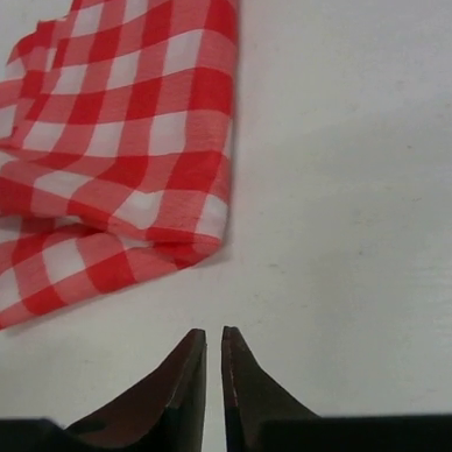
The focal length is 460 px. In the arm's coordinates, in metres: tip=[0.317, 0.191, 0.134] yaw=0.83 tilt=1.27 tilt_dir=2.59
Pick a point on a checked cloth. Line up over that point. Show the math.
Checked cloth: pixel (94, 176)
Spot straight below the gripper: (331, 377)
Error right in the image ≈ -0.146 m
Error up in the image ≈ 0.146 m
Image right, in the arm's axes = (cos(yaw), sin(yaw)) = (cos(0.83), sin(0.83)) = (0.675, 0.738)
Image up, in the arm's axes = (-sin(yaw), cos(yaw)) = (-0.738, 0.675)
Move = error right × image right + error up × image up = -0.146 × (0.675, 0.738) + 0.146 × (-0.738, 0.675) = (-0.206, -0.009) m
Goal = tip + move = (0.317, 0.191) + (-0.206, -0.009) = (0.111, 0.182) m
Distance to move = √((-0.206)² + (-0.009)²) = 0.206 m
Lined up before the move (within 0.02 m)? 0.206 ≥ 0.02, so no
